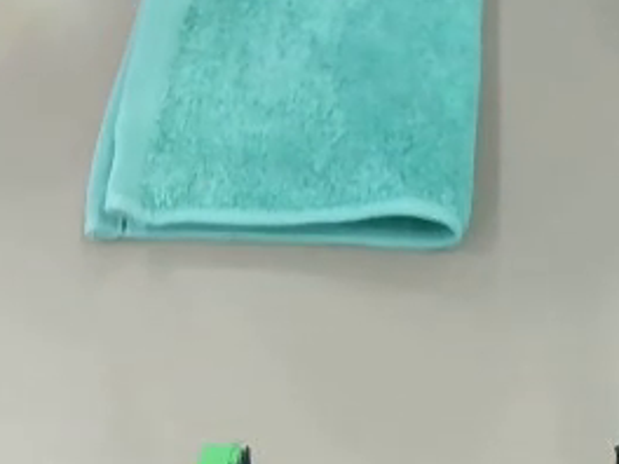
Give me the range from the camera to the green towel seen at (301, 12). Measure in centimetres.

Approximately 42.6 centimetres.

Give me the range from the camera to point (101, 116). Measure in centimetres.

Approximately 41.1 centimetres.

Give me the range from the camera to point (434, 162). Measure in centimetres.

Approximately 37.6 centimetres.

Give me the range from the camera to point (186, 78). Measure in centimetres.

Approximately 41.3 centimetres.

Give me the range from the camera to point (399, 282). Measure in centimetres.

Approximately 35.3 centimetres.

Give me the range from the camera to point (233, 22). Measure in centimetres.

Approximately 42.7 centimetres.

